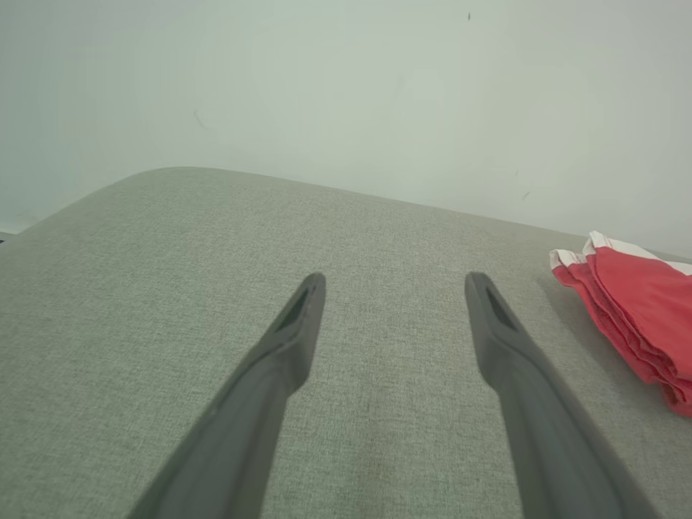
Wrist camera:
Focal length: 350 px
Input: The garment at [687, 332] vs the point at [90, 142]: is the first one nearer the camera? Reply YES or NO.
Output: YES
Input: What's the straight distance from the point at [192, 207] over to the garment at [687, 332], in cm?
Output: Straight line: 44.1cm.
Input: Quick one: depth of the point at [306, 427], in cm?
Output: I'd say 19.1cm.
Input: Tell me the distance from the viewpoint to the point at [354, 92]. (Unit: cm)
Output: About 57.9cm from the camera.
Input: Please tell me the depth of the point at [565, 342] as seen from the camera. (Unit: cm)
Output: The point at [565, 342] sits about 25.1cm away.
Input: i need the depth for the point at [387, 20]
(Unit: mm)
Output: Roughly 524mm.
